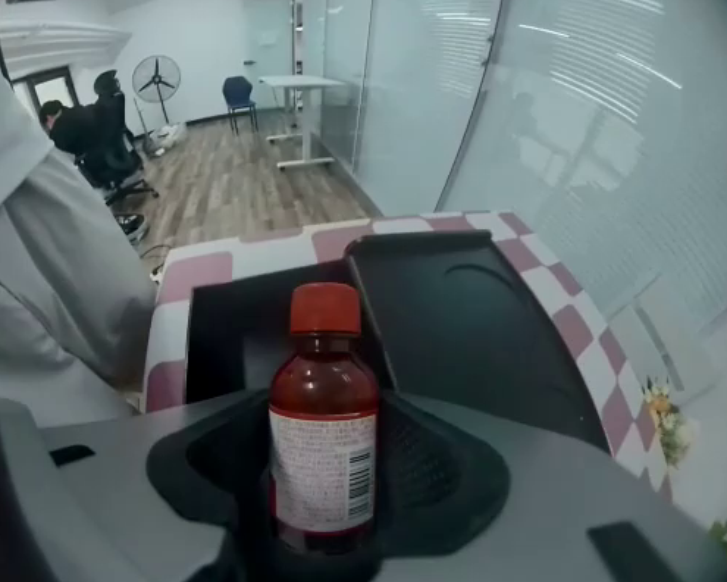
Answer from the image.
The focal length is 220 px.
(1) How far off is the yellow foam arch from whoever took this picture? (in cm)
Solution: yellow foam arch not found
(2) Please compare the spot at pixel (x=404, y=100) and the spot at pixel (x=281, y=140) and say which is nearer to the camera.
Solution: the spot at pixel (x=404, y=100)
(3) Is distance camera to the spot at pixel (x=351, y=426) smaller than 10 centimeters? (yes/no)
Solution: yes
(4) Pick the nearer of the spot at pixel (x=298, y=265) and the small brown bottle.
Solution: the small brown bottle
